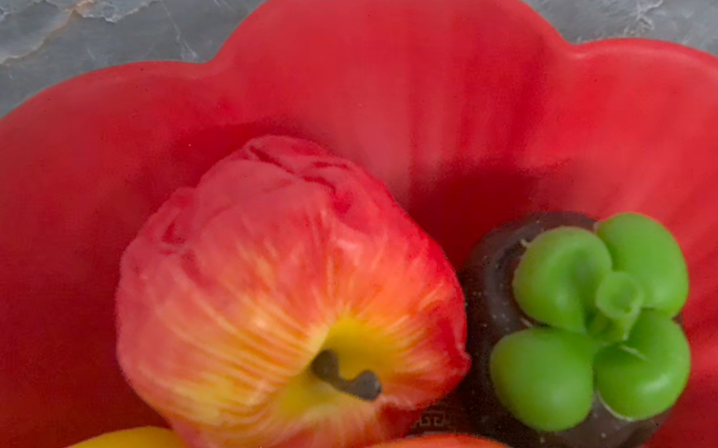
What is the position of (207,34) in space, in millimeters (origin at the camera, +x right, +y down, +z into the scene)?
(-49, -58, 206)

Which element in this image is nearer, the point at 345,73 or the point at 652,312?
the point at 652,312

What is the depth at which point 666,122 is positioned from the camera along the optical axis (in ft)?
0.464

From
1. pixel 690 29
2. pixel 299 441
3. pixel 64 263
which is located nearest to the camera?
pixel 299 441

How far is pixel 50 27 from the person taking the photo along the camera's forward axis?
20.9 centimetres

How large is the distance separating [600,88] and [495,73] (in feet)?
0.090

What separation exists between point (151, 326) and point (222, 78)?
0.210 ft

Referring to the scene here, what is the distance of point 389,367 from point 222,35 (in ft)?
0.458

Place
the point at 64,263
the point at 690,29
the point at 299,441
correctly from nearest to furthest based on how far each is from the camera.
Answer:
the point at 299,441 → the point at 64,263 → the point at 690,29

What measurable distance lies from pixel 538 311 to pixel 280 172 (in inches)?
2.26

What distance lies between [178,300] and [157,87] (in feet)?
0.200

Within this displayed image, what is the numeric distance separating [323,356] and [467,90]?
0.281ft

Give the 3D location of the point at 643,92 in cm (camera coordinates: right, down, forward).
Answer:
(7.4, -3.1, 14.0)

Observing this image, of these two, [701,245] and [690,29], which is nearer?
[701,245]

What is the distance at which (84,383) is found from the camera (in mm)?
142

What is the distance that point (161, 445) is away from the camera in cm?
11.6

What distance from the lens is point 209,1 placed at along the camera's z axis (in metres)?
0.210

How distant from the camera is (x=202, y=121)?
0.146 meters

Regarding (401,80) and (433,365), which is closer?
(433,365)

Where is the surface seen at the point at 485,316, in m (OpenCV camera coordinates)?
(0.029, 0.020, 0.121)

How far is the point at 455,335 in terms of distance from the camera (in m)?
0.113

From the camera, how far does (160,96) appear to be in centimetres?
14.2

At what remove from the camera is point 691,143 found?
0.140 metres
